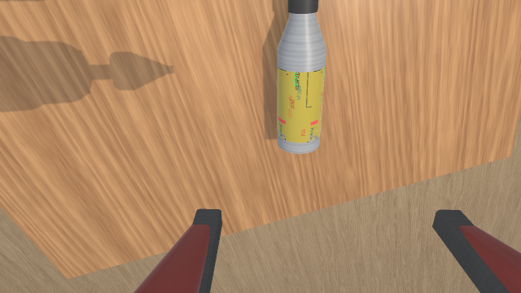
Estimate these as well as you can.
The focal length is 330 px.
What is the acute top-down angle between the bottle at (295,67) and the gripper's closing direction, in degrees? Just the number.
88
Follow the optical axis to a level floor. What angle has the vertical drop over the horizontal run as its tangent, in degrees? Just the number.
58
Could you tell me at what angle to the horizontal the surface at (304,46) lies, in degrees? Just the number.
22
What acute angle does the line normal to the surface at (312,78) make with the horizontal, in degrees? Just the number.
76
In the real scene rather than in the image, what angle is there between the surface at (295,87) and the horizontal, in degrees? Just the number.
24
